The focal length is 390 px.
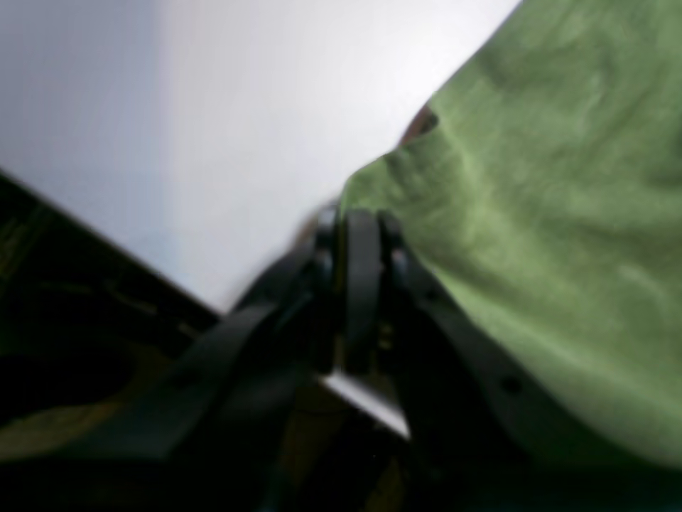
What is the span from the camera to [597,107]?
0.145 m

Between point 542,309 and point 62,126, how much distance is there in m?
0.176

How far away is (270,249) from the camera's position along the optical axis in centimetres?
13.6

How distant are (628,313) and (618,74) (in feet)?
0.301

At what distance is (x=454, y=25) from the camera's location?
13.9 cm

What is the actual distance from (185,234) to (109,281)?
73.5 centimetres

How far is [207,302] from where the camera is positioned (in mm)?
134

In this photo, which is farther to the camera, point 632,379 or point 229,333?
point 632,379

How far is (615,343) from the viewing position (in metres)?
0.143

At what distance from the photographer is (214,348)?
0.070m

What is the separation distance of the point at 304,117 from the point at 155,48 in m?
0.053

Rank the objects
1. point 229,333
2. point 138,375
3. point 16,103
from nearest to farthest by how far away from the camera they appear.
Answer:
point 229,333
point 16,103
point 138,375

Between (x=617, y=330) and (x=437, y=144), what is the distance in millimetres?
99

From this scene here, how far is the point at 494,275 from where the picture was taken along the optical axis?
13.6cm

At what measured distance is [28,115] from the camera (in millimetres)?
125

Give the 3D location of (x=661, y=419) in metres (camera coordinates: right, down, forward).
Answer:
(0.124, 0.063, 0.144)

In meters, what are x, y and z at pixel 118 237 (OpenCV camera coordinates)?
(-0.074, -0.006, 0.130)

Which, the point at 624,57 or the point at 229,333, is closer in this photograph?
the point at 229,333

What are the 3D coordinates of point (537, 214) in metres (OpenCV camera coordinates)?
(0.074, -0.016, 0.144)

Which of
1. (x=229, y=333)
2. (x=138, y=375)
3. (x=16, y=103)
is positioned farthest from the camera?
(x=138, y=375)

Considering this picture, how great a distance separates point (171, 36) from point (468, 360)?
0.136 m

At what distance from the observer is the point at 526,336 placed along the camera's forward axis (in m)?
0.138

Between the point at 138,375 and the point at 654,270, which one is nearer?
the point at 654,270
